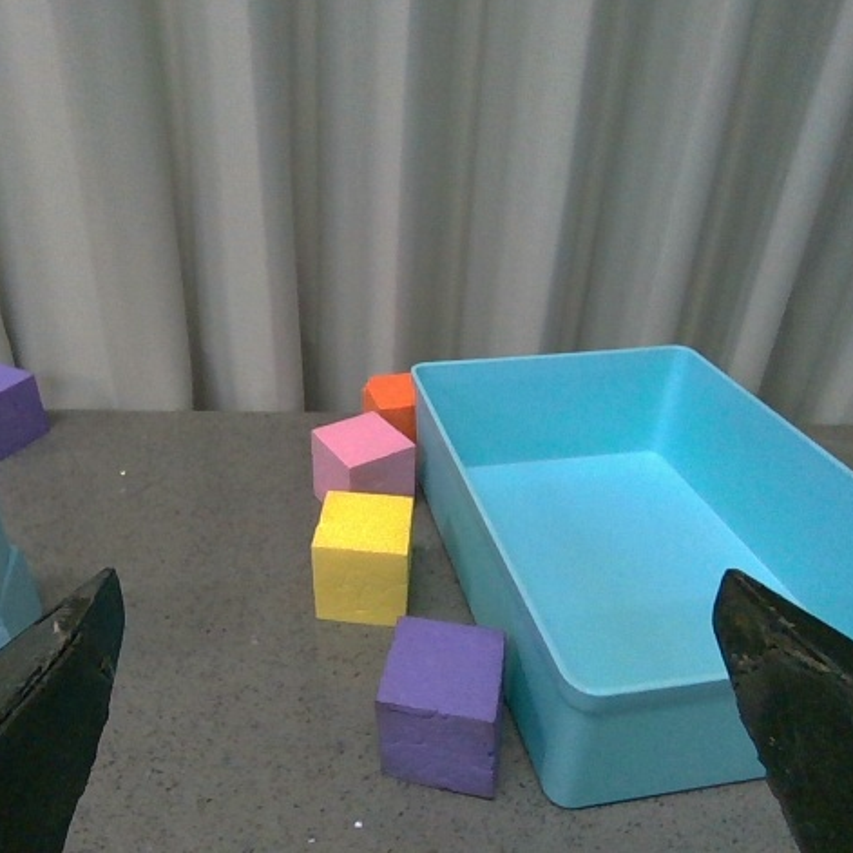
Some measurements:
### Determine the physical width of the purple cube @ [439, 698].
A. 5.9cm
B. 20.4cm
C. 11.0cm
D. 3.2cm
A

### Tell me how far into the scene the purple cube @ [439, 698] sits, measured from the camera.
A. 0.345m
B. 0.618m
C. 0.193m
A

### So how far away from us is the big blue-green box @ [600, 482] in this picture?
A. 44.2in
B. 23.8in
B

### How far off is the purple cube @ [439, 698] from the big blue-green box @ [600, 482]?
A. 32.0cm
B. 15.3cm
A

